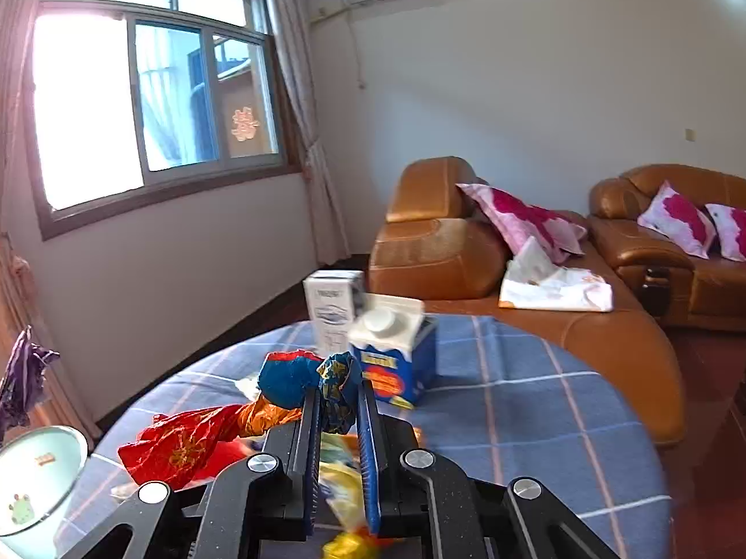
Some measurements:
### Could you tell me whether the milk carton at (394,339) would fit into a gap 0.05 metres wide? Write 1 for yes and 0 for no.
0

### Checking: how far is the milk carton at (394,339) from my camera right now? Reply in plain English.
The milk carton at (394,339) is at a depth of 0.343 metres.

